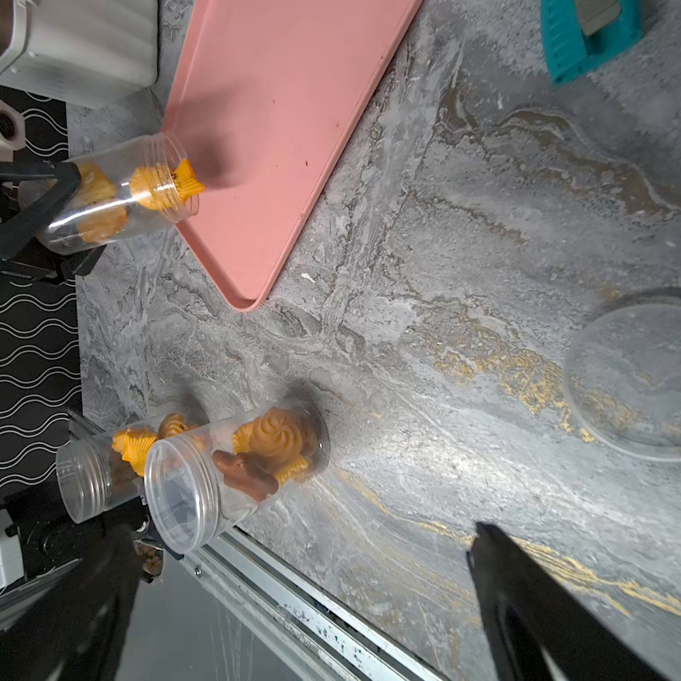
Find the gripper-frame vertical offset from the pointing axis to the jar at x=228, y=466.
down by 9.0 cm
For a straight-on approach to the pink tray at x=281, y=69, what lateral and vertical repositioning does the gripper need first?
left by 2.4 cm, up by 12.7 cm
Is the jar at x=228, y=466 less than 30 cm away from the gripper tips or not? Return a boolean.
true
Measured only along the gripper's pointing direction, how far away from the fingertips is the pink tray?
28.7 cm
